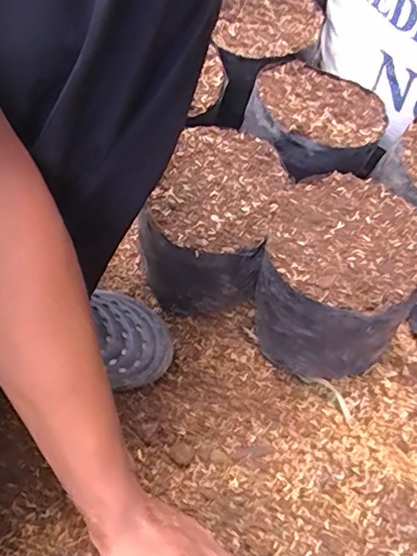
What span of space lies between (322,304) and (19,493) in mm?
334

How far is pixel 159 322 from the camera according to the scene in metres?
0.585

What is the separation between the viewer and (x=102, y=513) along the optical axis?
358 millimetres

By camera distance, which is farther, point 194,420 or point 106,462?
point 194,420

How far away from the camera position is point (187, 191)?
1.736ft

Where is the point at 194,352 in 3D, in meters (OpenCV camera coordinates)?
(-0.016, 0.087, 0.617)

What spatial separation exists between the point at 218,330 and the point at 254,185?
0.183 meters

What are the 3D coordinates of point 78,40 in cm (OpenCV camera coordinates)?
(-6.8, -12.4, 26.8)

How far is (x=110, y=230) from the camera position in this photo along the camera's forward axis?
0.412 m

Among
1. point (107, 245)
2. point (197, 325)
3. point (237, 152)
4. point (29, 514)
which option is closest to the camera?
point (107, 245)

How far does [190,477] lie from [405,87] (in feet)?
1.648

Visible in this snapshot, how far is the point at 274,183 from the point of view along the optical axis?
54.1cm

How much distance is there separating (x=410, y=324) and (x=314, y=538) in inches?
10.82

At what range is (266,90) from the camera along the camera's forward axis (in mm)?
598

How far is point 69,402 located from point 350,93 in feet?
1.665

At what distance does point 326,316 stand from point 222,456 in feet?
0.624

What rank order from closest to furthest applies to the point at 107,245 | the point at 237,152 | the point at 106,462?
the point at 106,462, the point at 107,245, the point at 237,152

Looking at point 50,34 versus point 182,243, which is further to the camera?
point 182,243

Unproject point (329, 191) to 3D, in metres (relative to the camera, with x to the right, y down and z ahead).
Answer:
(0.124, -0.089, 0.542)

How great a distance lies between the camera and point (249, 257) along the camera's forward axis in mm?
510

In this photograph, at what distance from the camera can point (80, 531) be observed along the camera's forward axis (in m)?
0.462

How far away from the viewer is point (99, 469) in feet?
1.140
